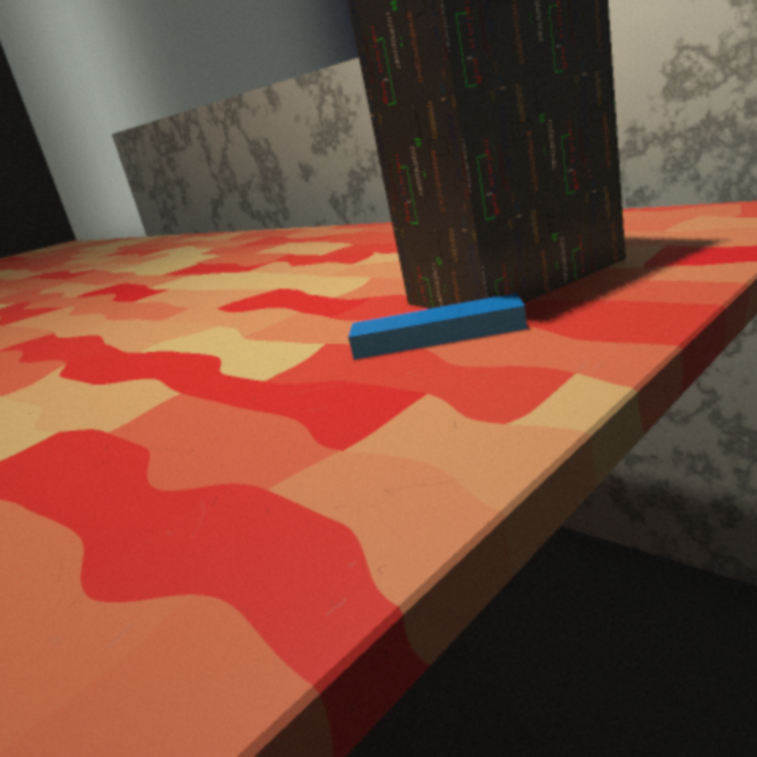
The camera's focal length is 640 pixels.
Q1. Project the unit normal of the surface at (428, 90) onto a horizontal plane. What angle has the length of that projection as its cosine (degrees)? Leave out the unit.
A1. 0

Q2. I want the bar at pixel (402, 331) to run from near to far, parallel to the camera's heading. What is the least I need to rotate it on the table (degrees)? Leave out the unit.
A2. 82

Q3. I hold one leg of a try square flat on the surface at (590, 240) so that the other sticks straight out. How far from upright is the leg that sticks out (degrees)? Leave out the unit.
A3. 90

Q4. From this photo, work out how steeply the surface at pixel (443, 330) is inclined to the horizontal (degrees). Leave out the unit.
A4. 90

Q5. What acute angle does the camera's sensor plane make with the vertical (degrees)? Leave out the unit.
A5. 21

